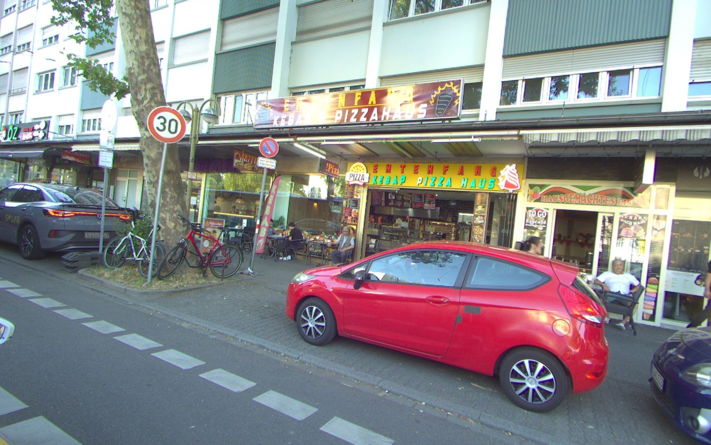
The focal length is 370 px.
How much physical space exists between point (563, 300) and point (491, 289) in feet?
2.09

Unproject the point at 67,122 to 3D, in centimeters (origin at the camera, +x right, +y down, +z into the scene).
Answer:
(-1683, -613, 2124)

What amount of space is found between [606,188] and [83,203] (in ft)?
37.7

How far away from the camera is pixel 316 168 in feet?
39.2

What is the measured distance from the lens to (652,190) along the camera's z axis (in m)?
7.54

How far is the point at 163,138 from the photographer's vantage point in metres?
6.17

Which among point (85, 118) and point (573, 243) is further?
point (85, 118)

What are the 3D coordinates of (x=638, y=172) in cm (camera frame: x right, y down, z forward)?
(562, -114, 728)

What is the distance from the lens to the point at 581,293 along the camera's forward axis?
349 centimetres

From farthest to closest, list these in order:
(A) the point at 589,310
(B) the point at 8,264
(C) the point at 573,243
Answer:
(C) the point at 573,243 → (B) the point at 8,264 → (A) the point at 589,310

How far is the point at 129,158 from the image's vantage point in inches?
630

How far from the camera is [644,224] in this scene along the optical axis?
7.69 meters

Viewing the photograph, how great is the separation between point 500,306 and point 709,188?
6.71m

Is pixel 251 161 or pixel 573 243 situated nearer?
pixel 251 161

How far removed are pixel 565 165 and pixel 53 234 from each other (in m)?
11.1

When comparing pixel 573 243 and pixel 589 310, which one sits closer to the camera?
pixel 589 310

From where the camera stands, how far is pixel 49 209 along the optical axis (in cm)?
755

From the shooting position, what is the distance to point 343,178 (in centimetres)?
1292

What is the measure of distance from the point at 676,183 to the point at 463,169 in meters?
4.30

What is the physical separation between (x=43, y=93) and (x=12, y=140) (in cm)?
458

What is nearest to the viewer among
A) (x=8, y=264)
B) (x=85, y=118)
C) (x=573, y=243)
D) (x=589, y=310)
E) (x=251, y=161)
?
(x=589, y=310)

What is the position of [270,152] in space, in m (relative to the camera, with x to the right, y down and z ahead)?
(-1.89, -1.69, 8.03)

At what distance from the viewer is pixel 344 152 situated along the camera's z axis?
1088 cm
